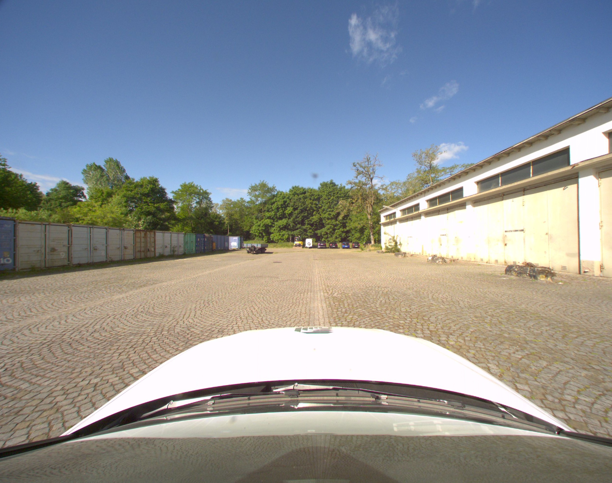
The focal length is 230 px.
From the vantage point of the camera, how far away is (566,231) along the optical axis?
8.80 meters

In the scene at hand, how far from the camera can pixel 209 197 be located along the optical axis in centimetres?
6025

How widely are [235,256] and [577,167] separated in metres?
26.6

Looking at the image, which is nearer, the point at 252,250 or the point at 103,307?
the point at 103,307

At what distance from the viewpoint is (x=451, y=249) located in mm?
16263

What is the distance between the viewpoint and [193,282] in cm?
884

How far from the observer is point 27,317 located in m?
4.95

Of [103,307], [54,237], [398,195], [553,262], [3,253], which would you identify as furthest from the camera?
[398,195]

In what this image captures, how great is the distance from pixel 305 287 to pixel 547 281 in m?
7.71

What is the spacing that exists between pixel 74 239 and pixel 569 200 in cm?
2468

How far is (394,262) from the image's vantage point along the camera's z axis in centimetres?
1528

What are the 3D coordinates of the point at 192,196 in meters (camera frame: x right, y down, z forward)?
(-27.27, -10.04, 52.80)

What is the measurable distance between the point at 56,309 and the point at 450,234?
1948 cm

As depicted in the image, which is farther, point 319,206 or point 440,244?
point 319,206

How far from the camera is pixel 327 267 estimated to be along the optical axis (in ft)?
45.7

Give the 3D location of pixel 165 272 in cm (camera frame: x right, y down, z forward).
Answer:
(-753, 168, 1191)

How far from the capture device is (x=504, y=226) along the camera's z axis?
38.3 feet

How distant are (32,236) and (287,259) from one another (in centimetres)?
1513

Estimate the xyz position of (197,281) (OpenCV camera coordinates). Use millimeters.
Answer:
(-4662, 1661, 9446)

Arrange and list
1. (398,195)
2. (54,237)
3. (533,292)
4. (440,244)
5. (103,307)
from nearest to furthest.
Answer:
(103,307)
(533,292)
(54,237)
(440,244)
(398,195)

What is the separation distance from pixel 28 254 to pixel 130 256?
657 cm

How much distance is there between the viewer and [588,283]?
695 cm

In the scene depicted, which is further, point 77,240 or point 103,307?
point 77,240
